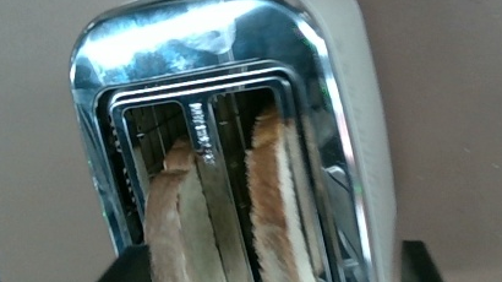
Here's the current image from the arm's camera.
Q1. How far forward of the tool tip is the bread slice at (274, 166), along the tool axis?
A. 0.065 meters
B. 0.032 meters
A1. A.

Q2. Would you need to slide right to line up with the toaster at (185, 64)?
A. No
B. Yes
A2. A.

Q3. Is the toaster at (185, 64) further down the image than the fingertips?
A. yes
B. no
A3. B.

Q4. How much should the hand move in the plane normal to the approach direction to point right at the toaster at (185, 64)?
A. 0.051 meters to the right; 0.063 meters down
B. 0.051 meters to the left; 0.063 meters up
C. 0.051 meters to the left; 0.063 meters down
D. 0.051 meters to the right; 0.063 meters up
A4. B.

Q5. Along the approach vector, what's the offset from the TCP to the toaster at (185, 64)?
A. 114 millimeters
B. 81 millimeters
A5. B.

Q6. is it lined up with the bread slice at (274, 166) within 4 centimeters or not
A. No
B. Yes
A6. B.

